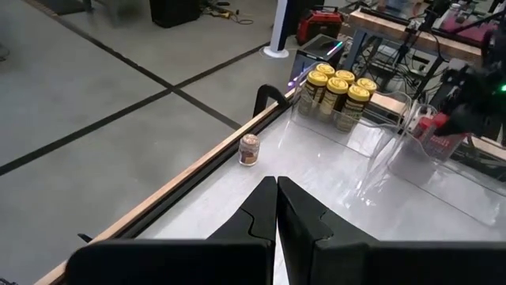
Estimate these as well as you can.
### would the yellow-lidded seasoning jar near (359, 95) be more than 20 millimetres across
yep

### Give me the longest visible dimension of the yellow-lidded seasoning jar near (359, 95). Answer in mm. Answer in a sentence.
I'd put the yellow-lidded seasoning jar near (359, 95) at 113 millimetres.

### Say the depth of the yellow-lidded seasoning jar near (359, 95). Answer in mm. Answer in a sentence.
It's roughly 579 millimetres from the lens.

